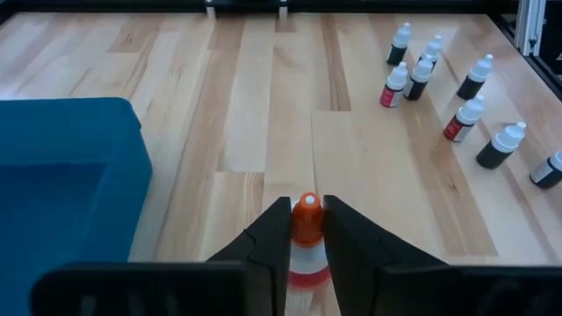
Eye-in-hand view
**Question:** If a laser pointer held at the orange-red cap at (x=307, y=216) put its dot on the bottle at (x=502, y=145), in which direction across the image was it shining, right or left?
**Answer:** Right

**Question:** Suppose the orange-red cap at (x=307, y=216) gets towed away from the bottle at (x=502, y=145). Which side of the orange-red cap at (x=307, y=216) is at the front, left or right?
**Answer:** Left

